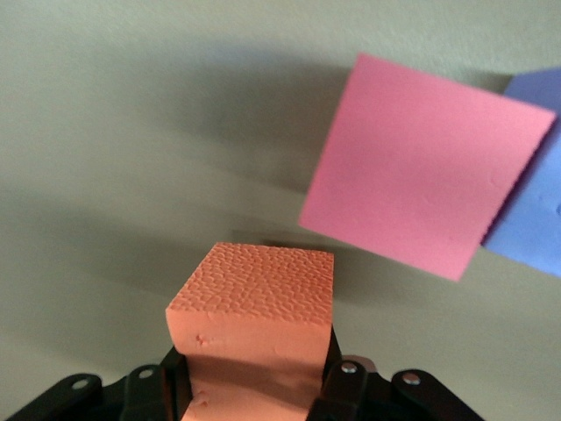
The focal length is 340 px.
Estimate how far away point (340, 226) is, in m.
0.119
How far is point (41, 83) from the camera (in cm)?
18.7
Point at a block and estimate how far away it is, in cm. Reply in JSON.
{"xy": [248, 317], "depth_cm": 11.4}
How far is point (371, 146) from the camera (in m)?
0.108
